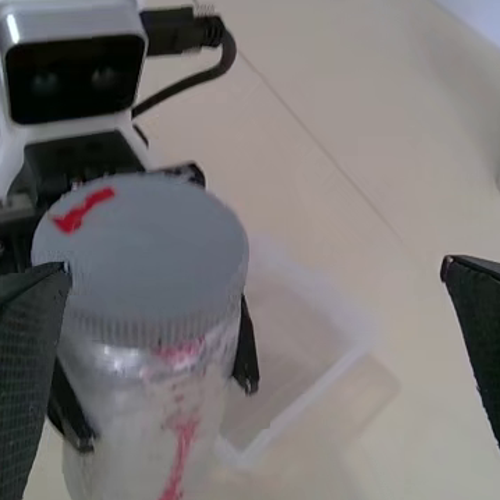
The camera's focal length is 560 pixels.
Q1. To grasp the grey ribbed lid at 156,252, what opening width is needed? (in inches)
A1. I'd put it at 1.9 inches.

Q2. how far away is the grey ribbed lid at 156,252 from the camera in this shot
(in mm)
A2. About 125 millimetres from the camera.

